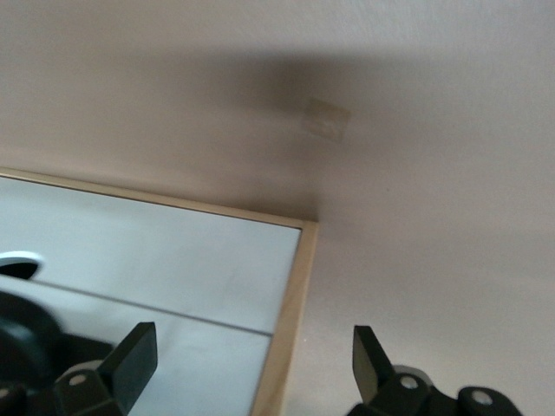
From this vantage point, how far off is the panel near [173, 251]?
The panel near [173, 251] sits about 0.236m away.
Is pixel [361, 122] nearer to the point the photo was taken from than pixel [293, 217]? Reply YES or NO.
YES
So how far is pixel [361, 122] from the panel near [173, 251]?
The distance is about 0.156m.
